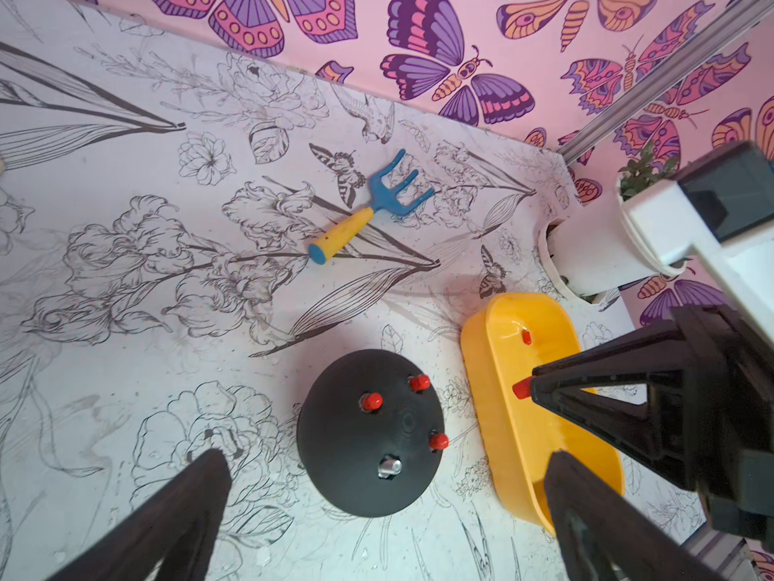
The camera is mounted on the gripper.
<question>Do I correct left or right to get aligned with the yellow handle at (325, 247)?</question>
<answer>Left</answer>
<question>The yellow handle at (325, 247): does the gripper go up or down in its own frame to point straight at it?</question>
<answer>Down</answer>
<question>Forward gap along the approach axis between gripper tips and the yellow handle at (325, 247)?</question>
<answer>27.3 centimetres</answer>
